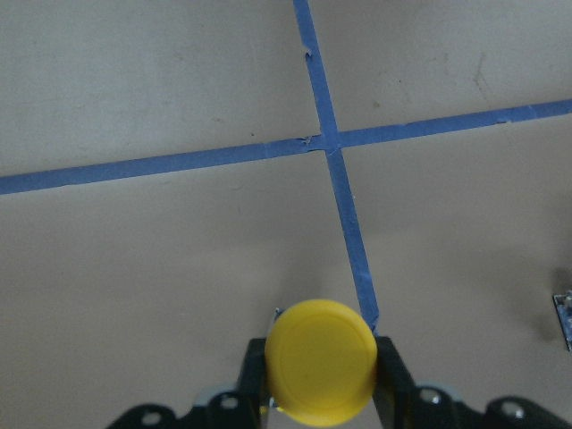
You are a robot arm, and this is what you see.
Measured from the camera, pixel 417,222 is 10 inches away.
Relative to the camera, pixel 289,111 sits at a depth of 10 inches.
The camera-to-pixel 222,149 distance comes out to 9 inches.
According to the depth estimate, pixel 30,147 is 9 inches from the camera.
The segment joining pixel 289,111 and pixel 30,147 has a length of 6 inches.
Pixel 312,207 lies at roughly 9 inches from the camera.
